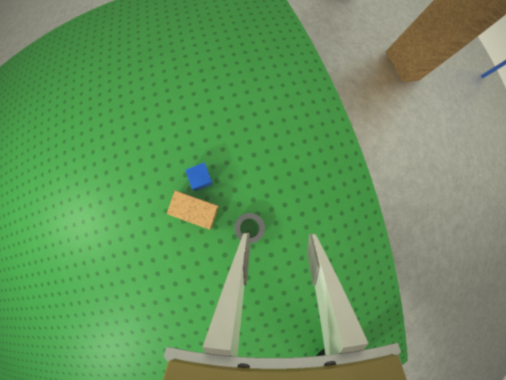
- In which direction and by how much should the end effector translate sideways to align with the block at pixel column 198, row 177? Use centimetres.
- left by 11.6 cm
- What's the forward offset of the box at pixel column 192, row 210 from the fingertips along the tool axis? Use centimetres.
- 17.0 cm
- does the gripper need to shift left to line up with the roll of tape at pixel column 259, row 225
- yes
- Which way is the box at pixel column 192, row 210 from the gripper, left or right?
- left
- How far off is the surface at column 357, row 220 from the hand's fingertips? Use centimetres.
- 30.9 cm
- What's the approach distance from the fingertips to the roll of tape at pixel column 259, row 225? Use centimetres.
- 18.1 cm
